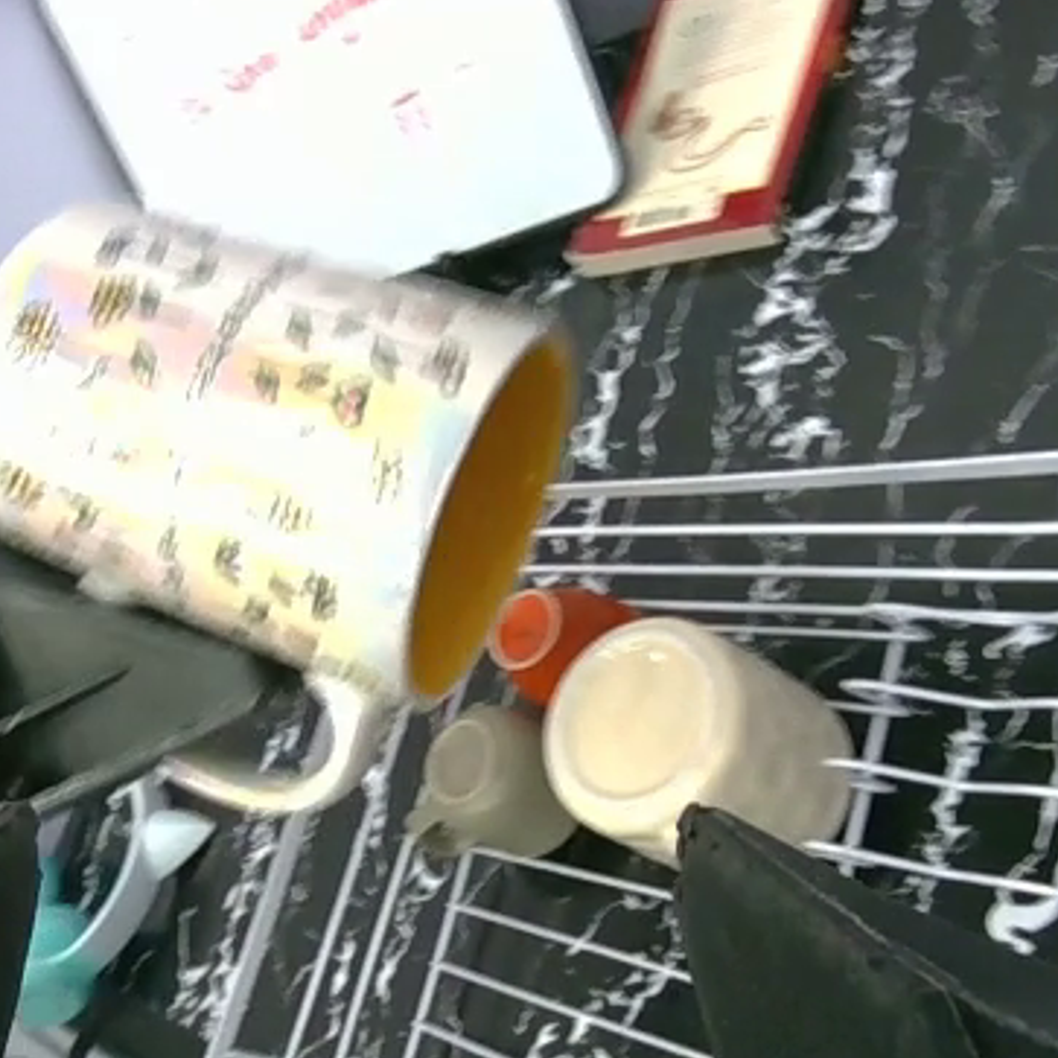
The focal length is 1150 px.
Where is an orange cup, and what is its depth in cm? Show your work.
Pixel: (540, 633)
Endpoints: (506, 672), (591, 592)
Span in the image = √((591 − 506)² + (672 − 592)²) = 117 px
Real span ≈ 5.2 cm
Depth = focal length × real span ÷ span in the image = 1150 × 5.2 ÷ 117 = 51.1 cm
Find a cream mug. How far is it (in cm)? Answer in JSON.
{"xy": [263, 444], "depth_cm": 22.2}
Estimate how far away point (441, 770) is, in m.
0.525
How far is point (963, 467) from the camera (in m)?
0.464
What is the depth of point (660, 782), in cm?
39.9
